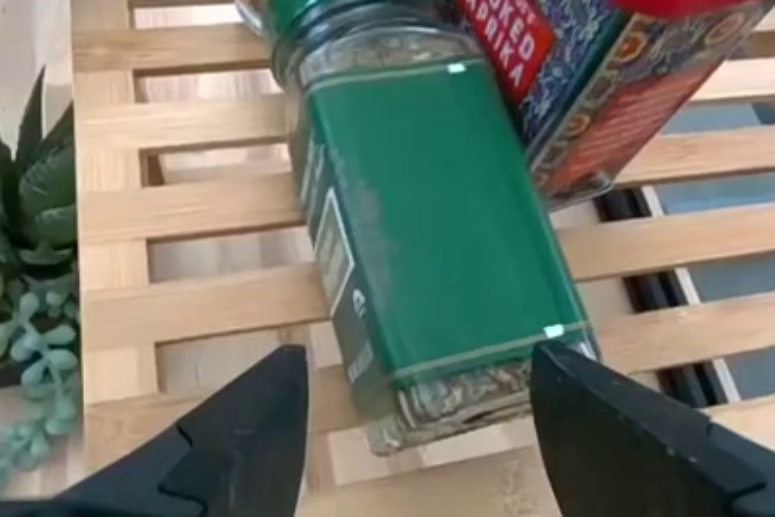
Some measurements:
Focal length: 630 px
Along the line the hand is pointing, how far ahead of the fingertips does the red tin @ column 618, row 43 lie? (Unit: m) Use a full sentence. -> The fingertips would draw level with the red tin @ column 618, row 43 after a forward move of 0.018m.
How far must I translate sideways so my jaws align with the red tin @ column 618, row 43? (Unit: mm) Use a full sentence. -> In the left-right direction, the red tin @ column 618, row 43 is displaced from the claw by 33mm right.
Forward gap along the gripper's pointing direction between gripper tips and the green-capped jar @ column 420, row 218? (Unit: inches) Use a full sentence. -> In the gripper's forward direction, the gap from the tips to the green-capped jar @ column 420, row 218 measures 0.7in.
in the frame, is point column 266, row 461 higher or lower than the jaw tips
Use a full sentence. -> Point column 266, row 461 is lower in the frame.
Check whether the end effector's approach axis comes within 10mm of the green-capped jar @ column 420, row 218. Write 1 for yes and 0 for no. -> 0
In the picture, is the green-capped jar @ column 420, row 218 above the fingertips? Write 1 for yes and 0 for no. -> 1.
